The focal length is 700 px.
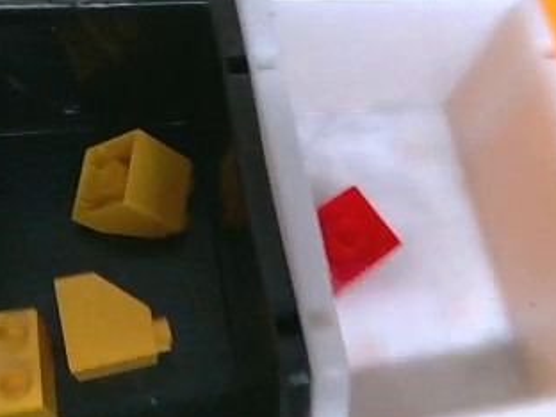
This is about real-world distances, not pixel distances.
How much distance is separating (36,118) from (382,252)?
5.80 inches

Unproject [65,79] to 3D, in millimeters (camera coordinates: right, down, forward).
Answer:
(-78, -47, 267)

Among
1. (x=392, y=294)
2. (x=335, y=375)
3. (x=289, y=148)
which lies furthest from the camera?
(x=392, y=294)

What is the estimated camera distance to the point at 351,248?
0.894 ft

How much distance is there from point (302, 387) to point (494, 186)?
0.149 m

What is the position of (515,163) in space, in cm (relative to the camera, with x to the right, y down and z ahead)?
(9.8, -1.9, 28.0)

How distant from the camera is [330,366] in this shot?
0.198m

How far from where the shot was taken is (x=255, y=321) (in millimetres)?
221

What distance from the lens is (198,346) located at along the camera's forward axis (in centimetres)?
26.9

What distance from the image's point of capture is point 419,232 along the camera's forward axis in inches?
12.04

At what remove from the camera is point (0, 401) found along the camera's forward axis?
215 mm

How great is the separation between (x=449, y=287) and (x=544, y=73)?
0.322ft

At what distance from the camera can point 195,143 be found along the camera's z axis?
0.304 metres

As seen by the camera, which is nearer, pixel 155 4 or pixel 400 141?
pixel 155 4

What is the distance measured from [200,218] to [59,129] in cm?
6.8

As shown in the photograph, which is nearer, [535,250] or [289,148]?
[289,148]

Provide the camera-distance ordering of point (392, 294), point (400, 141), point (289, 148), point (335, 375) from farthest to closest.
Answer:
point (400, 141) → point (392, 294) → point (289, 148) → point (335, 375)

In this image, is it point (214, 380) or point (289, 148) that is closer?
point (289, 148)

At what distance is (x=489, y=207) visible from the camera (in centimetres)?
30.5

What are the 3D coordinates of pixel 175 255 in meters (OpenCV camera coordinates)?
(-0.040, 0.019, 0.283)

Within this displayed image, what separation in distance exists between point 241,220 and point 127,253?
0.076m

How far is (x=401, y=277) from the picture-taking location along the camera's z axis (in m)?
0.296
